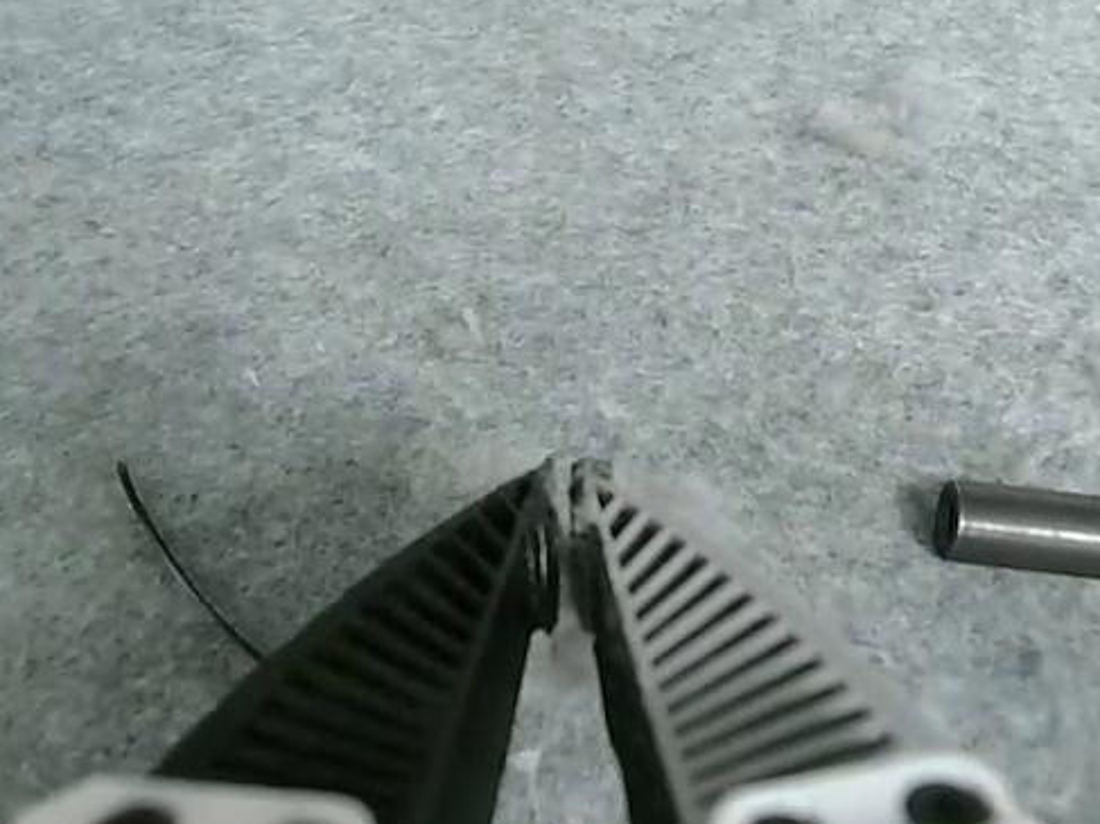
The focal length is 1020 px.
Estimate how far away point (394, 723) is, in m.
0.088
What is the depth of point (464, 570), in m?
0.113
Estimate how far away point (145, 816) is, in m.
0.074
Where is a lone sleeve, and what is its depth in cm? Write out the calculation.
Pixel: (1028, 529)
Endpoints: (1024, 568), (1034, 488)
Size in pixels = √((1034 - 1024)² + (568 - 488)²) = 81 px
Physical size ≈ 1.7 cm
Distance = focal length · physical size / size in pixels = 1020 · 1.7 / 81 = 21.4 cm
